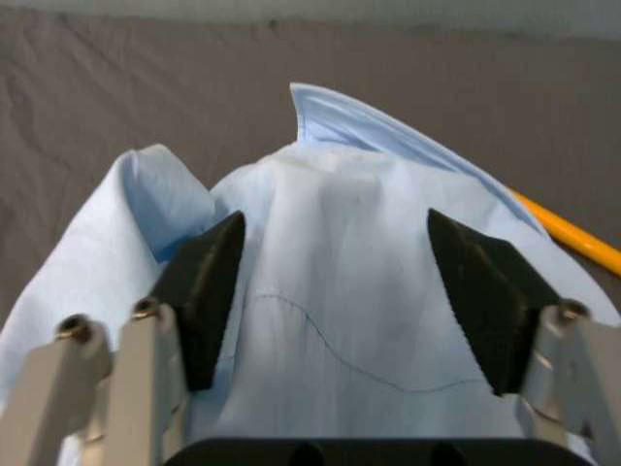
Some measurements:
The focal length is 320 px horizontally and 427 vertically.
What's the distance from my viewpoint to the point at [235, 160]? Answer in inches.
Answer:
It's 10.3in away.
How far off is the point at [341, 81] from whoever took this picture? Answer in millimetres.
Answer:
Its depth is about 300mm.
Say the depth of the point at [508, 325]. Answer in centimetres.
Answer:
Somewhere near 9.1cm.
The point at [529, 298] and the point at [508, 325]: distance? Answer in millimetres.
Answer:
Estimated: 8mm.
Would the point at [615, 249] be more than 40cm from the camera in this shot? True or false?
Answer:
False
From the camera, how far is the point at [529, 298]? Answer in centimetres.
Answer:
Roughly 8.7cm from the viewpoint.
